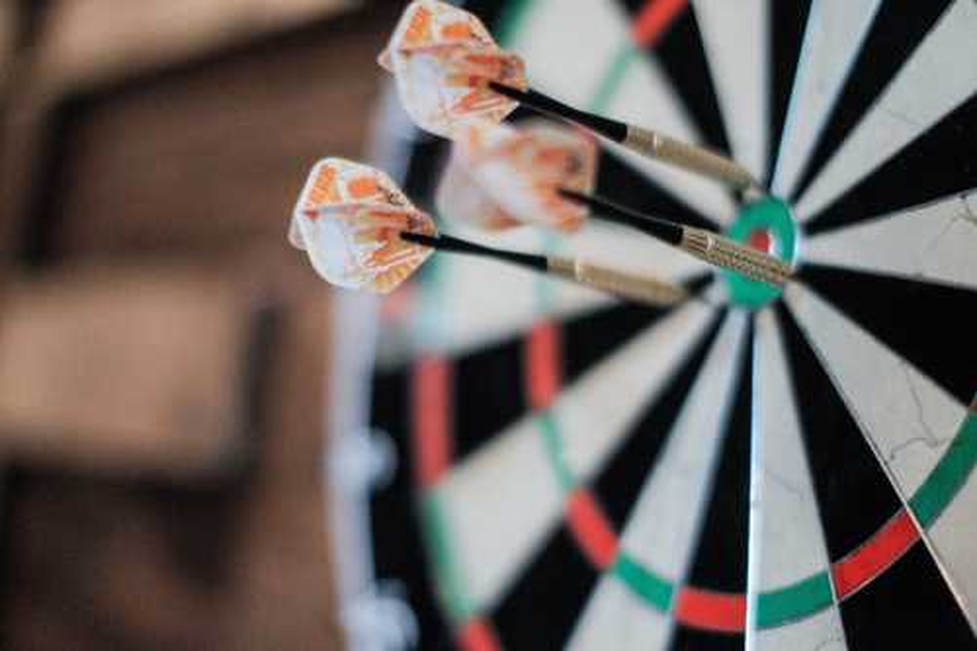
What's the depth to the bullseye?
A. 44 cm
B. 81 cm
C. 23 cm
A
The bullseye: how long?
A. 2 cm
B. 3 cm
C. 1 cm
B
What distance is there between the bullseye near 761,237 and the dart near 563,194?
A. 6 cm
B. 12 cm
A
please estimate depth for the dart barrel near 618,282
A. 43 cm
B. 83 cm
A
